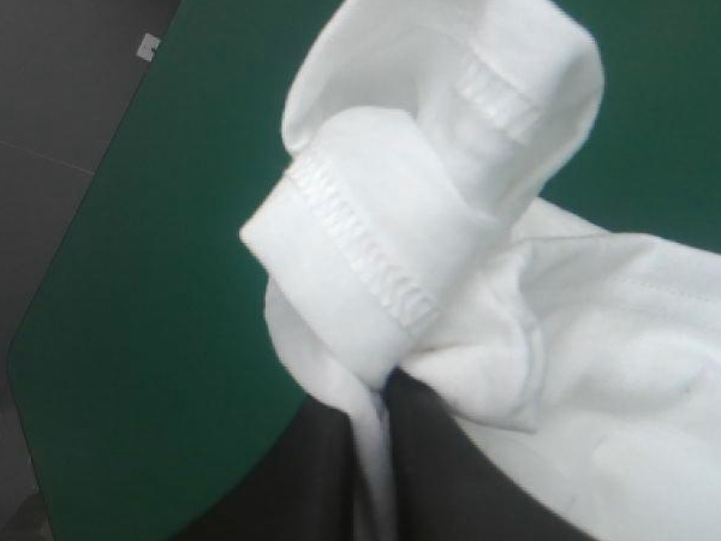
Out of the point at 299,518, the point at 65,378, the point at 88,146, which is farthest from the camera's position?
the point at 88,146

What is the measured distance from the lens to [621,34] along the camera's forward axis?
28.4cm

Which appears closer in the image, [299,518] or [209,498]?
[299,518]

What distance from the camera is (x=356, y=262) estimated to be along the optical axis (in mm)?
98

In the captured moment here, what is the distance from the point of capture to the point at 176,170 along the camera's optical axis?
528 millimetres

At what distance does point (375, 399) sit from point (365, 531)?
0.072 feet

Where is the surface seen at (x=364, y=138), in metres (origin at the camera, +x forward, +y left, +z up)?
(0.100, -0.001, 0.022)

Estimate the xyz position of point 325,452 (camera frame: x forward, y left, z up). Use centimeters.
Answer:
(8.5, 0.5, -2.6)

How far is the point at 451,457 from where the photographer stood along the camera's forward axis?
83 mm

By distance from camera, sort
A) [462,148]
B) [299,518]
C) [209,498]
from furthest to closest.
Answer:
[209,498]
[462,148]
[299,518]

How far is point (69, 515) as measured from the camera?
1.638 feet

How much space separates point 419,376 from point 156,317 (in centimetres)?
42.0

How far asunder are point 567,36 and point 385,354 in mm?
56

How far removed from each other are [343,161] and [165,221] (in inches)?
17.77

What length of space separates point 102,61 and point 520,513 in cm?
125.2

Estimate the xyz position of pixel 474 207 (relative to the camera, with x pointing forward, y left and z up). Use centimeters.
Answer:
(9.8, -1.9, 1.0)

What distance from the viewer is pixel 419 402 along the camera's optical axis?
9.9 centimetres

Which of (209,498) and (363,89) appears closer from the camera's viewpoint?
(363,89)

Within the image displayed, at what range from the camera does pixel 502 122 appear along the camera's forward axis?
91mm

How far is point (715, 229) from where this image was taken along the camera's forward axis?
0.236 m

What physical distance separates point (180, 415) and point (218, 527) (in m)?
0.392

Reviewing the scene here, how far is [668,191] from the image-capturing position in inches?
9.86

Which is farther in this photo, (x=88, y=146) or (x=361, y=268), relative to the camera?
(x=88, y=146)
